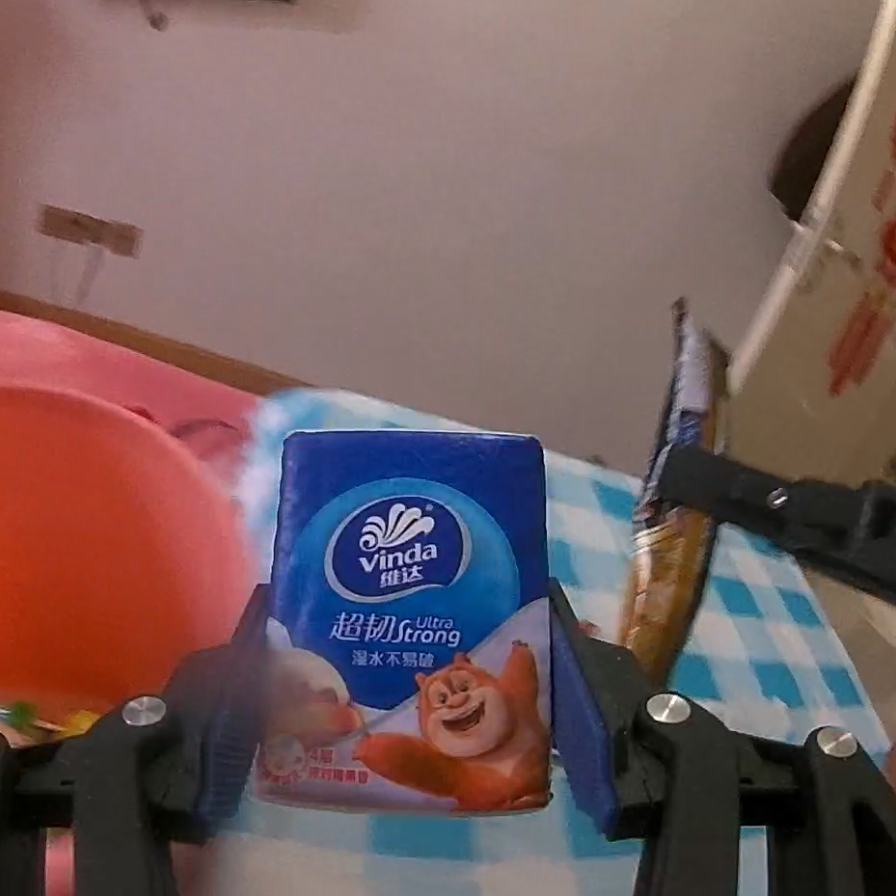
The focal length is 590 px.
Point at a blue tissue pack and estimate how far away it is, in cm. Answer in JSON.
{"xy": [407, 628], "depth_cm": 9.8}
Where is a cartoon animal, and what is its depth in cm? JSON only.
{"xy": [482, 746], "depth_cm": 8.9}
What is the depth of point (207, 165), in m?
1.32
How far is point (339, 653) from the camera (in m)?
0.10
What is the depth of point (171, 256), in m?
1.45
